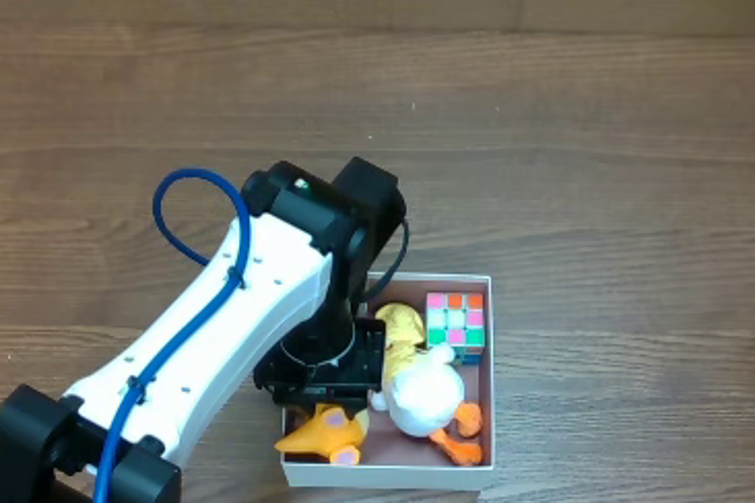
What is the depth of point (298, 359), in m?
0.708
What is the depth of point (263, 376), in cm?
73.1
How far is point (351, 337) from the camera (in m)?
0.715
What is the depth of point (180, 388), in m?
0.483
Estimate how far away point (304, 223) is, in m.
0.568
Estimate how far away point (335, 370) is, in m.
0.722
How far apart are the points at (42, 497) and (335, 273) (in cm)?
21.6
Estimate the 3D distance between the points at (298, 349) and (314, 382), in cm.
4.1
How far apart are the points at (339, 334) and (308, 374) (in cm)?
4.9
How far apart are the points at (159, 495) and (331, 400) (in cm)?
31.0
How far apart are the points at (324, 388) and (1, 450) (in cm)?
30.8
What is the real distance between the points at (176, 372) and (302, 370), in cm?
23.6
